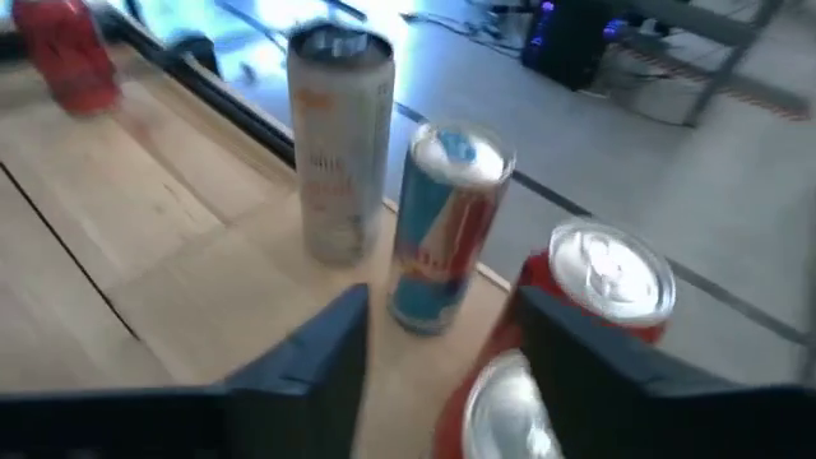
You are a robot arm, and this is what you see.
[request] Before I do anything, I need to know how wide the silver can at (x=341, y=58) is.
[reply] Approx. 52 millimeters
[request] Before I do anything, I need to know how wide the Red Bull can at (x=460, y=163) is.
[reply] Approx. 46 millimeters
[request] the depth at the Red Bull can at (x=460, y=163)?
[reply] Approx. 194 millimeters
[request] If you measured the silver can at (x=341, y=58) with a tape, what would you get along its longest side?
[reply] Approx. 156 millimeters
